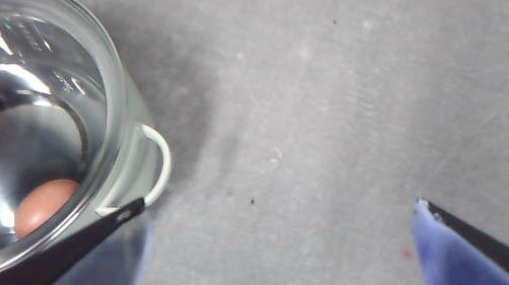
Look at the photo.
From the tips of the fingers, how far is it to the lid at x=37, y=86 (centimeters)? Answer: 39.2 cm
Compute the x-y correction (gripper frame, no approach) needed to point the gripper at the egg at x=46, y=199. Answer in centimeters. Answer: left 18.9 cm / down 11.9 cm
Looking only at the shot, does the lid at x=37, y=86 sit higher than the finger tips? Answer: yes
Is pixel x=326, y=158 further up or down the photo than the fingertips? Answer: up
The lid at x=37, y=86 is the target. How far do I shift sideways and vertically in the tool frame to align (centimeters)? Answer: left 23.5 cm / down 5.6 cm
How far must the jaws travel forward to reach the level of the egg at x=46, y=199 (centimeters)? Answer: 20.5 cm
